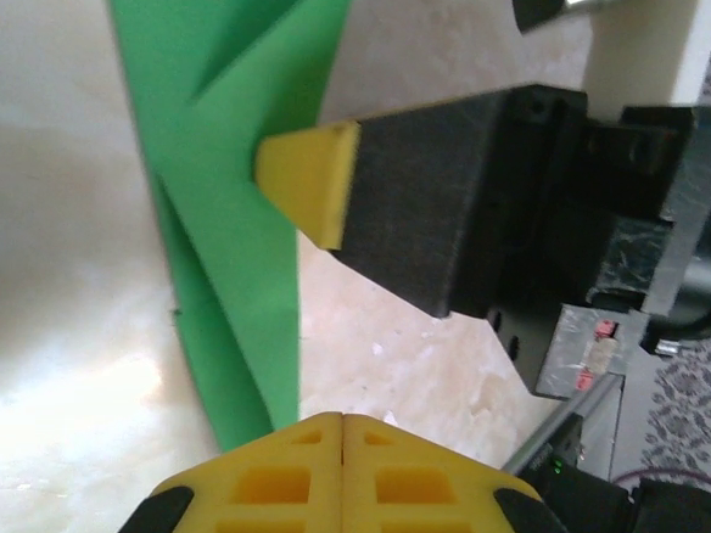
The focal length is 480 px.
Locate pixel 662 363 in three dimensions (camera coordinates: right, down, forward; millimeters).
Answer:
(393, 124, 621)

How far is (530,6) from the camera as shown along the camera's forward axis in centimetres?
13.0

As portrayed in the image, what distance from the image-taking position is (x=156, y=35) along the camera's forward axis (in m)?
0.115

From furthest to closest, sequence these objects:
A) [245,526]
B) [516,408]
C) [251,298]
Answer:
[516,408], [251,298], [245,526]

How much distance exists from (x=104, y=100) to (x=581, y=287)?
0.383ft

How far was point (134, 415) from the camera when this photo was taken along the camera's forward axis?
0.423 ft

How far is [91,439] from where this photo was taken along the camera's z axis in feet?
0.397

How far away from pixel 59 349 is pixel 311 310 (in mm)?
84

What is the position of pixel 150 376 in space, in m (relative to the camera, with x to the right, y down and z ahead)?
(-0.057, 0.031, 0.131)

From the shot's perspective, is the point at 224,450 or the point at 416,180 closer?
the point at 416,180

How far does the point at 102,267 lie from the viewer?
0.116 metres

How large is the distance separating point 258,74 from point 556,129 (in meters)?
0.083

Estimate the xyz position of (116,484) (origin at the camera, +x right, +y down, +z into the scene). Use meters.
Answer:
(-0.066, 0.060, 0.128)

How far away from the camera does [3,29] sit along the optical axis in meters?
0.093

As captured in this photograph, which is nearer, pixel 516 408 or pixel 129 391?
pixel 129 391

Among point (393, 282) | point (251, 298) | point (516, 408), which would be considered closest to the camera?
point (393, 282)

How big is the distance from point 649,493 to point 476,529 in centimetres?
38.2

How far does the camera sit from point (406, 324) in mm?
225

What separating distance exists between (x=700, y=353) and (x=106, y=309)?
684 millimetres

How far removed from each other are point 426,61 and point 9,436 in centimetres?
19.4

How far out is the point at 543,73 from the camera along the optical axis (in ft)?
0.972

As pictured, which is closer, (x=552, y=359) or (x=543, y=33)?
(x=552, y=359)

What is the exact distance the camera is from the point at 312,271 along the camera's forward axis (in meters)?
0.172
